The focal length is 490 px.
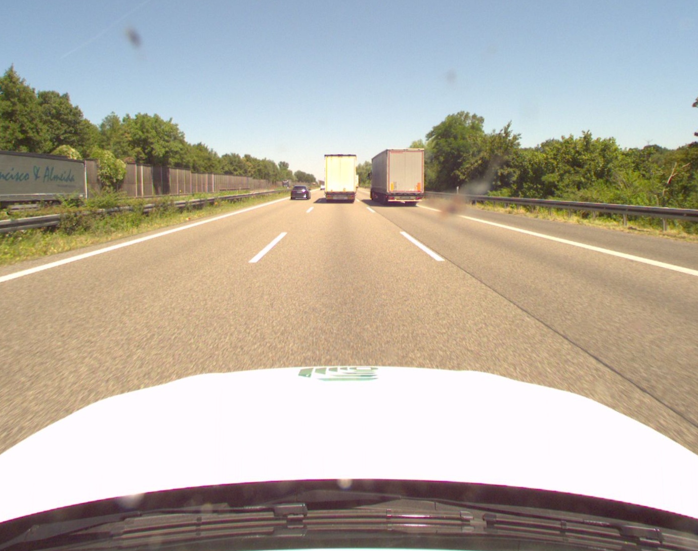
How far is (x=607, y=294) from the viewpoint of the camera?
681 cm

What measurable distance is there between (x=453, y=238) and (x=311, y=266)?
562 cm

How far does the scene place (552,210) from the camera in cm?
2283

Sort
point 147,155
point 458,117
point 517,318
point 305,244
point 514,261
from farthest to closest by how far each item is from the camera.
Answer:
point 147,155 > point 458,117 > point 305,244 > point 514,261 > point 517,318

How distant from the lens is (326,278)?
320 inches

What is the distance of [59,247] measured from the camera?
474 inches

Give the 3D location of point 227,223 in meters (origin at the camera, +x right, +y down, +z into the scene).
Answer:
(-4.93, -2.09, 19.70)

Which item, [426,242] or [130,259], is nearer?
[130,259]

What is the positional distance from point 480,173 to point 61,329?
3842 cm

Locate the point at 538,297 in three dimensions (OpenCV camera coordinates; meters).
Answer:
(2.47, 0.25, 6.68)

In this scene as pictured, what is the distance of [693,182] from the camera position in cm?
1862

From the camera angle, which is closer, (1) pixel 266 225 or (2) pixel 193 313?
(2) pixel 193 313

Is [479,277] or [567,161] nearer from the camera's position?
[479,277]

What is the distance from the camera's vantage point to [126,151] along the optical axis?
222 feet

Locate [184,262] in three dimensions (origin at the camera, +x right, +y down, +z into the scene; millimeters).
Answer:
(-3299, -273, 9802)

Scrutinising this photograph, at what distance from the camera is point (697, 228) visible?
16093mm

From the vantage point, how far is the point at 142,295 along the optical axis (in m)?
6.97

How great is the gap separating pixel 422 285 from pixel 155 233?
1085cm

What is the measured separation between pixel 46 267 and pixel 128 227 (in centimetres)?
715

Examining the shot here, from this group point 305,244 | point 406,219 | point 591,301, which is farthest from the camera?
point 406,219

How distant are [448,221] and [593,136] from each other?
1573cm

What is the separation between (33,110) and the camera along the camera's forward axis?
144 feet

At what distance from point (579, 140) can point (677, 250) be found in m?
19.0
